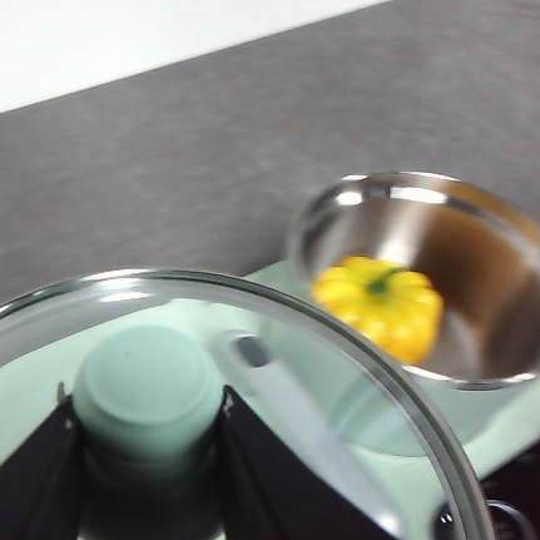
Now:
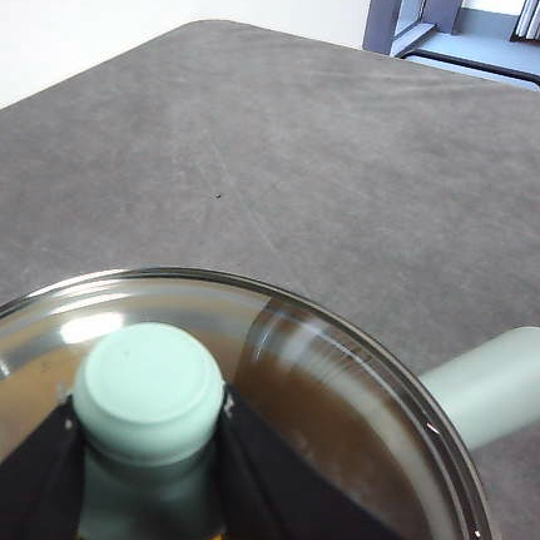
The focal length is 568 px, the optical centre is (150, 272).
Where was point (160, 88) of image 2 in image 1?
[429, 37]
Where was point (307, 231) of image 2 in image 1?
[528, 185]
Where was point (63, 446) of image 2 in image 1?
on the gripper
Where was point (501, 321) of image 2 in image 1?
out of view
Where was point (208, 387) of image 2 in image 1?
moved
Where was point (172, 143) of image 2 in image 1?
[430, 89]
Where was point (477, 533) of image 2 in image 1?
moved
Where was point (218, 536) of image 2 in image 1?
moved
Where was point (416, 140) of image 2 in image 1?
out of view
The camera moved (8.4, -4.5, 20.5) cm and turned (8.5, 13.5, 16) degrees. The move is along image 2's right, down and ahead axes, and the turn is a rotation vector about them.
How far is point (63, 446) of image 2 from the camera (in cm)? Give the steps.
In image 1: it moves with the camera, so can't triangulate
Estimated depth ≈ 9.5 cm
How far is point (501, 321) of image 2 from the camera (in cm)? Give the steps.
In image 1: out of view, so can't triangulate
Estimated depth ≈ 36.9 cm
